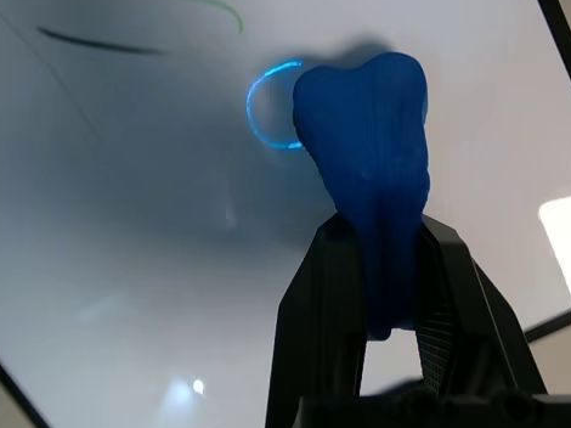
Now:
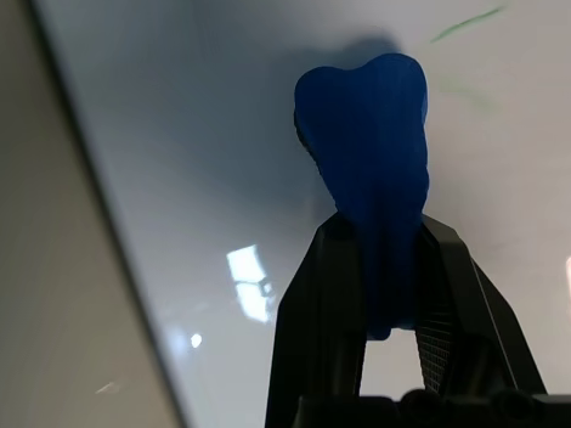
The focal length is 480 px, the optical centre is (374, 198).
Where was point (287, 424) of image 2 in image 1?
on the gripper
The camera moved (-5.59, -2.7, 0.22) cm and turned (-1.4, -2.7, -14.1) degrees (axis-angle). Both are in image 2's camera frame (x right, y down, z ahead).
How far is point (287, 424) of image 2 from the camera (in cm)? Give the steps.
Match in image 1: it moves with the camera, so can't triangulate
Estimated depth ≈ 7.0 cm
